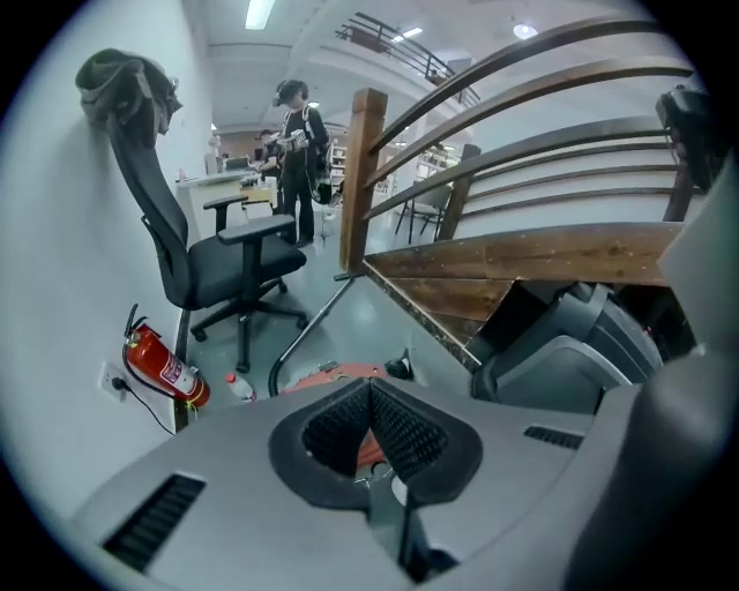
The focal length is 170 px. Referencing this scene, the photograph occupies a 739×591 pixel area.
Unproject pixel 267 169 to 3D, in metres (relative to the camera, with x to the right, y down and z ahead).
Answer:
(-1.560, -1.872, 2.120)

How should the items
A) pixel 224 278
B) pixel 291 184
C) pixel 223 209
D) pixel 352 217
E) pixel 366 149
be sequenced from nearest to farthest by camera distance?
pixel 224 278, pixel 223 209, pixel 366 149, pixel 352 217, pixel 291 184

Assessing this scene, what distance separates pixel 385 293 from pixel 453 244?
0.676 m

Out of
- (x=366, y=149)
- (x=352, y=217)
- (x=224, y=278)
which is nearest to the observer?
(x=224, y=278)

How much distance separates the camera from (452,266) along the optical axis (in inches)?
33.28

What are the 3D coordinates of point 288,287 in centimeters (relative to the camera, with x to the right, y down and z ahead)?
(-61.2, -2.8, 124.1)

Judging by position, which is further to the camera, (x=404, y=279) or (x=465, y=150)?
(x=465, y=150)

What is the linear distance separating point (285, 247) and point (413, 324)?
35.25 inches

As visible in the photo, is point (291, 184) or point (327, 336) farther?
point (291, 184)

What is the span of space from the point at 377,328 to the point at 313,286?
587 mm

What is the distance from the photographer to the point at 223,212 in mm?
737

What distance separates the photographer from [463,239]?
29.70 inches

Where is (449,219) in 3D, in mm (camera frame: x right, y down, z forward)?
(1011, -911, 2015)

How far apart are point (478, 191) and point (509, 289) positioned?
1.751m

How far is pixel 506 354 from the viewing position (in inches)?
27.81

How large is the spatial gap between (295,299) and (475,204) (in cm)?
219.3

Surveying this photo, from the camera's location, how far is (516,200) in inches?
55.03

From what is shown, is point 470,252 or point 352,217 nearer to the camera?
point 470,252

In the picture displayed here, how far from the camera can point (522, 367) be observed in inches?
21.47

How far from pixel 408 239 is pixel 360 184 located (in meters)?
1.443

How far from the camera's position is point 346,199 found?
1163mm

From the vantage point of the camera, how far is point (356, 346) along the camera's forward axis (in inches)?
37.17

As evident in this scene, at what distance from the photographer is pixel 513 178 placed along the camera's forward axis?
135.2 centimetres
